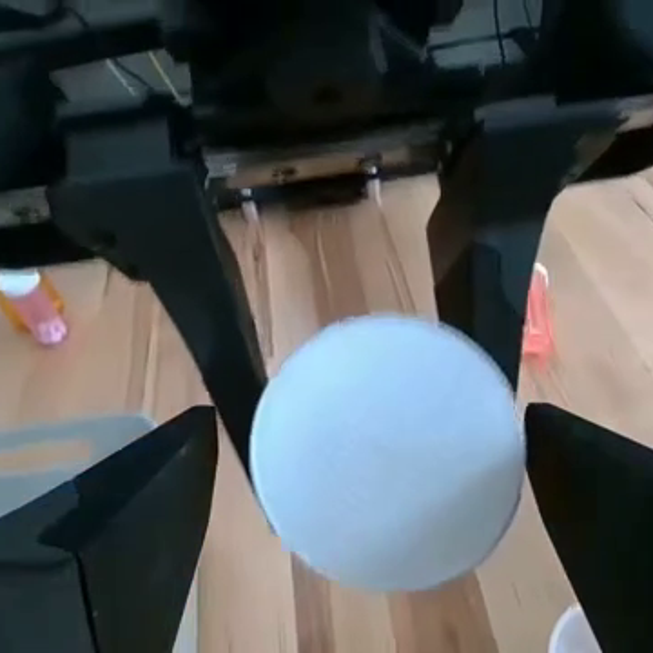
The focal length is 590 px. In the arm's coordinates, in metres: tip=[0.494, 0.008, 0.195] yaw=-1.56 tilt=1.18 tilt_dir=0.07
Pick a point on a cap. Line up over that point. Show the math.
Cap: at (387, 454)
Where the gripper would land: (381, 424)
Error right in the image: about 0.001 m
Error up in the image: about -0.011 m
Image right, in the arm's axes = (cos(yaw), sin(yaw)) = (cos(-1.56), sin(-1.56)) = (0.011, -1.000)
Image up, in the arm's axes = (-sin(yaw), cos(yaw)) = (1.000, 0.011)
Move = error right * image right + error up * image up = 0.001 * (0.011, -1.000) + (-0.011) * (1.000, 0.011) = (-0.011, -0.001) m
Goal = tip + move = (0.494, 0.008) + (-0.011, -0.001) = (0.483, 0.007) m
Length of the move = sqrt((-0.011)^2 + (-0.001)^2) = 0.011 m
Lined up before moving (within 0.02 m)? 0.011 < 0.02, so yes
